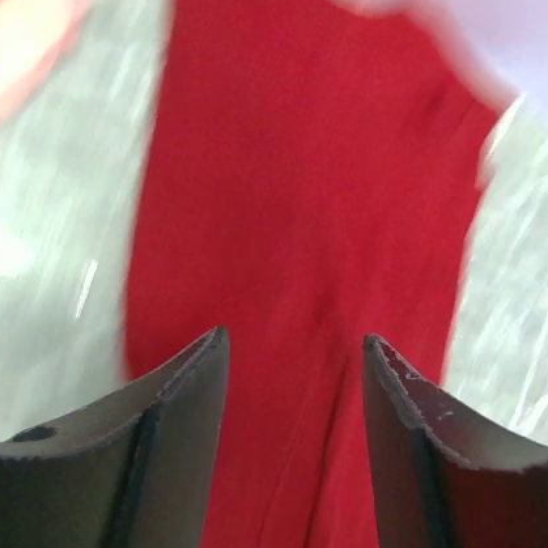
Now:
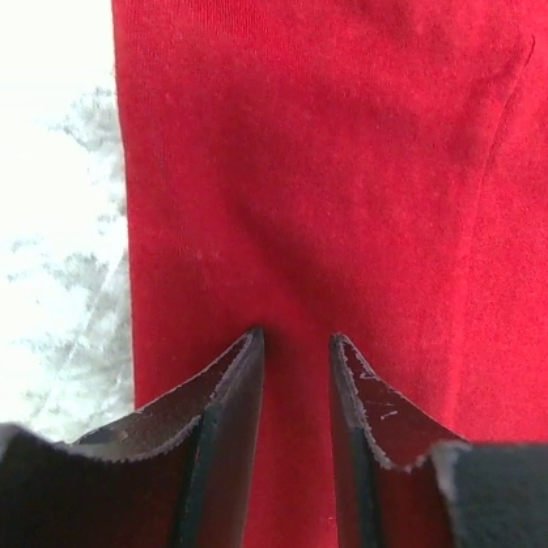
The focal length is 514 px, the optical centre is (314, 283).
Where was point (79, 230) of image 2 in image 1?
[131, 73]
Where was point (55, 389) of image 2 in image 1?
[109, 142]
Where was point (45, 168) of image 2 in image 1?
[122, 43]
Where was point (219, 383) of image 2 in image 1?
on the gripper
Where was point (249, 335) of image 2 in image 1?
on the gripper
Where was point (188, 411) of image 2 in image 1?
on the gripper
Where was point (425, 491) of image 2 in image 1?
on the gripper
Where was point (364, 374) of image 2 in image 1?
on the gripper
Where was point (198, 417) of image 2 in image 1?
on the gripper
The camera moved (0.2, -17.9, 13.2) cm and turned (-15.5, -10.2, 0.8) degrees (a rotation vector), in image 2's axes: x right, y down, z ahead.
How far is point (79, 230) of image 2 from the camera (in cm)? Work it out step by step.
In image 1: (131, 73)
Lens distortion: small
Without the rotation = (131, 73) rotated by (15.5, 10.2, -0.8) degrees = (204, -95)
Parallax in y = -95 - 230 = -325 px
Pixels from centre = -95 - 283 = -378 px
Depth = (focal length * move down - pixels from centre * move ahead) / parallax = (514 * (-17.9) - (-378) * 13.2) / (-325) = (-9200.6 - (-4989.6)) / (-325) = -4211 / (-325) = 13.0 cm
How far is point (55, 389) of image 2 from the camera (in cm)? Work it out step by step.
In image 1: (109, 142)
Lens distortion: small
Without the rotation = (109, 142) rotated by (15.5, 10.2, -0.8) degrees = (189, -8)
Parallax in y = -8 - 389 = -397 px
Pixels from centre = -8 - 283 = -291 px
Depth = (focal length * move down - pixels from centre * move ahead) / parallax = (514 * (-17.9) - (-291) * 13.2) / (-397) = (-9200.6 - (-3841.2)) / (-397) = -5359.4 / (-397) = 13.5 cm
